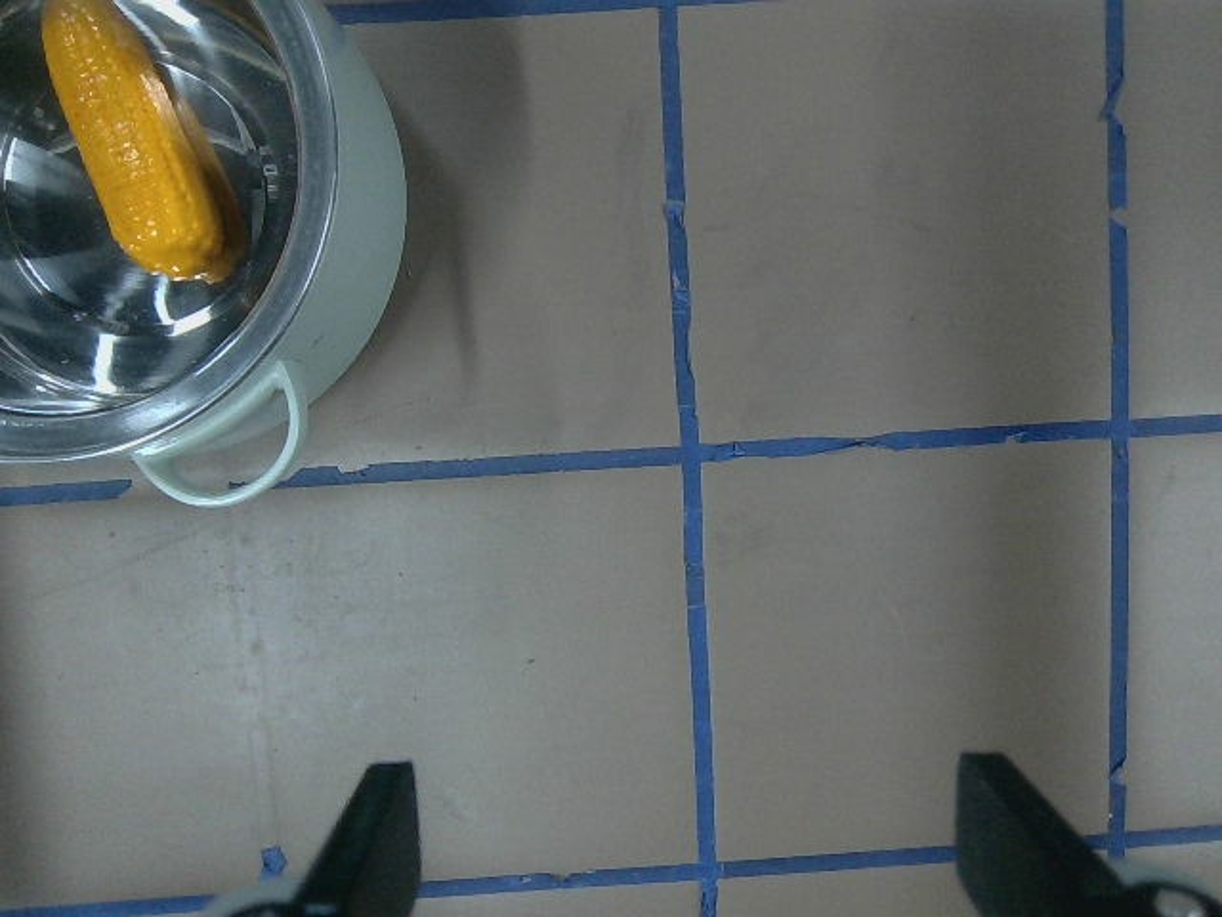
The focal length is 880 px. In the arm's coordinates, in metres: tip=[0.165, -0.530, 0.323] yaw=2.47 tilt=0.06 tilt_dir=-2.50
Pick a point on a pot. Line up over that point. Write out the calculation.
Pot: pixel (356, 249)
Spot straight below the gripper: (631, 545)
Offset right in the picture ≈ -0.114 m
Offset up in the picture ≈ 0.140 m
Picture right, in the arm's axes = (cos(yaw), sin(yaw)) = (cos(2.47), sin(2.47)) = (-0.783, 0.622)
Picture up, in the arm's axes = (-sin(yaw), cos(yaw)) = (-0.622, -0.783)
Move = offset right × picture right + offset up × picture up = -0.114 × (-0.783, 0.622) + 0.140 × (-0.622, -0.783) = (0.002, -0.181) m
Goal = tip + move = (0.165, -0.530) + (0.002, -0.181) = (0.167, -0.711) m
Length of the move = √(0.002² + (-0.181)²) = 0.181 m
Lined up before moving (within 0.02 m)? 0.181 ≥ 0.02, so no
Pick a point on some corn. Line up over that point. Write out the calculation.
Corn: pixel (144, 144)
Spot straight below the gripper: (631, 545)
Offset right in the picture ≈ -0.206 m
Offset up in the picture ≈ 0.189 m
Picture right, in the arm's axes = (cos(yaw), sin(yaw)) = (cos(2.47), sin(2.47)) = (-0.783, 0.622)
Picture up, in the arm's axes = (-sin(yaw), cos(yaw)) = (-0.622, -0.783)
Move = offset right × picture right + offset up × picture up = -0.206 × (-0.783, 0.622) + 0.189 × (-0.622, -0.783) = (0.044, -0.276) m
Goal = tip + move = (0.165, -0.530) + (0.044, -0.276) = (0.209, -0.806) m
Length of the move = √(0.044² + (-0.276)²) = 0.279 m
Lined up before moving (within 0.02 m)? 0.279 ≥ 0.02, so no
